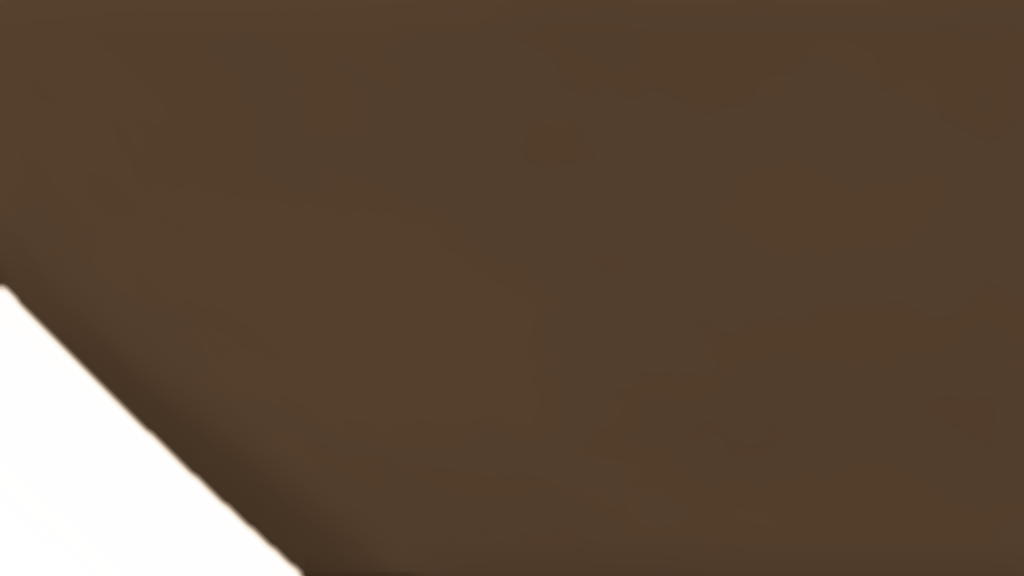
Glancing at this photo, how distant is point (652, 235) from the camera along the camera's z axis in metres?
0.145

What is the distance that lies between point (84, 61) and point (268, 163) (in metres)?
0.082

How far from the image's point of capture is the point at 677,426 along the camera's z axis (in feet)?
0.593

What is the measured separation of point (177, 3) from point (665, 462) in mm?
171

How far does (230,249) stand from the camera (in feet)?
0.882

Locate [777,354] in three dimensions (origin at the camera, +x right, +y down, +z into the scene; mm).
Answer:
(52, 13, 146)

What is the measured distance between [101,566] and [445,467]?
174mm

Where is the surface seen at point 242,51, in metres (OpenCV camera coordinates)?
(-0.067, -0.059, 0.186)

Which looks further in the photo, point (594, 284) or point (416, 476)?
point (416, 476)

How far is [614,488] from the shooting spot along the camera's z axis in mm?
218

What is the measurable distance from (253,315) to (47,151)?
0.116m

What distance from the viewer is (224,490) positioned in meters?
0.573

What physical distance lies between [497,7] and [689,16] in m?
0.036

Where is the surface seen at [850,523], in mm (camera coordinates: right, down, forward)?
(76, 53, 167)

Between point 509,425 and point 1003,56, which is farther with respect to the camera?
point 509,425

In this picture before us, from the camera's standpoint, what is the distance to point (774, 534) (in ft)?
0.611

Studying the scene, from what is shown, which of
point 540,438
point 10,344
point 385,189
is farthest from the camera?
point 540,438

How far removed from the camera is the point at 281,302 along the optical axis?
0.273 m

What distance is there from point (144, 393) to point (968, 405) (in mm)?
511

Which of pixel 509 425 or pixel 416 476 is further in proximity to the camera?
pixel 416 476

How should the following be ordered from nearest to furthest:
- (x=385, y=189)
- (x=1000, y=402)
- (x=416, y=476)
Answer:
(x=1000, y=402)
(x=385, y=189)
(x=416, y=476)

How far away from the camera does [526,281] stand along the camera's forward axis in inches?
7.03

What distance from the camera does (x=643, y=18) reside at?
0.117m
